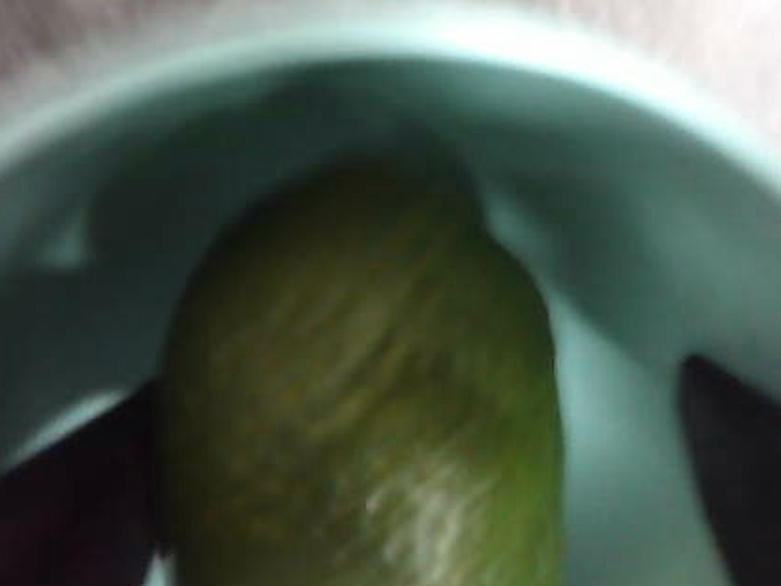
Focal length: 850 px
How big a vertical shift, in the gripper's frame, aims the gripper at the pale teal bowl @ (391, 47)? Report lengths in centimetres. Roughly is fine.
5 cm up
What depth does the camera see the pale teal bowl at? Report lengths in centimetres. Roughly is fine.
12 cm
Quick sanity check: is the dark green avocado closer than 5.6 cm to the end effector tips? Write 1 for yes and 0 for no.
1
